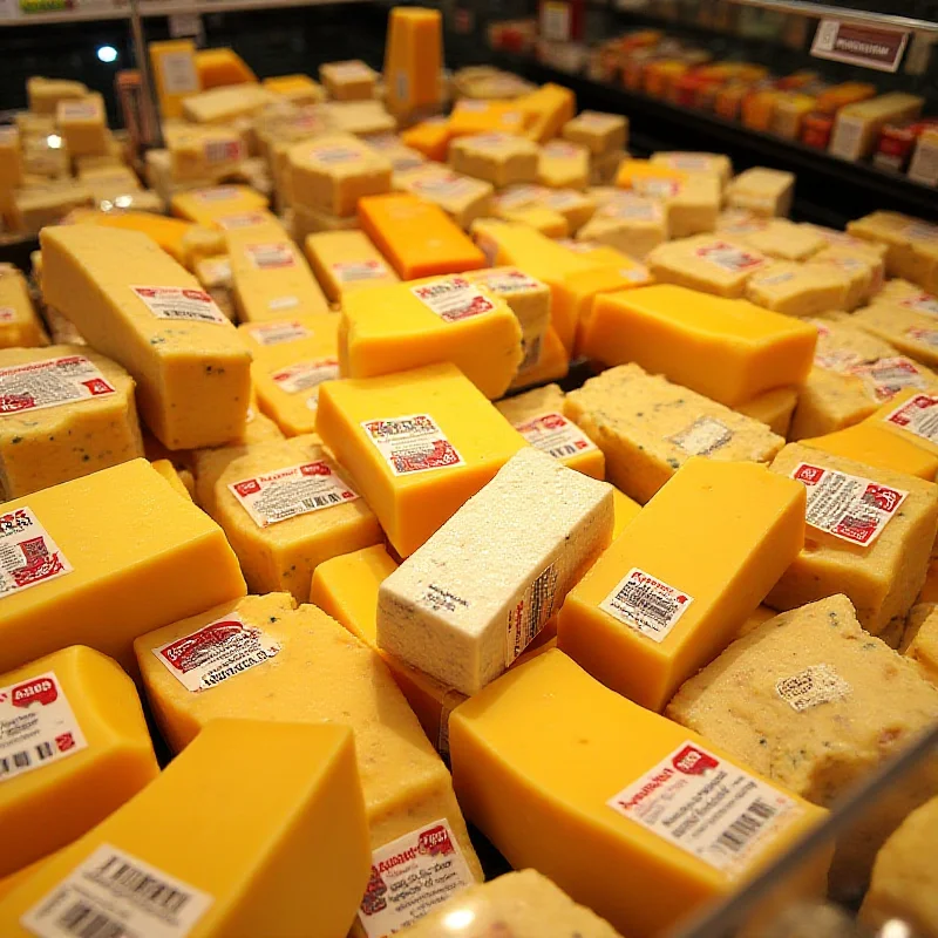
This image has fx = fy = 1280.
Q: Am I right that the large cheese wedge @ 684,578 is closer to the camera than pixel 432,389, or not?
(A) Yes
(B) No
A: A
Q: Guess how far the cheese label @ 707,806 is from the lens.
(A) 0.972 m
(B) 0.511 m
A: B
Q: Estimate depth: the yellow cheese wedge @ 153,331.
(A) 0.400 m
(B) 0.232 m
(C) 0.134 m
(D) 0.691 m
A: D
Q: Tell me the distance from the viewpoint to pixel 834,685.
(A) 0.572 m
(B) 0.267 m
A: A
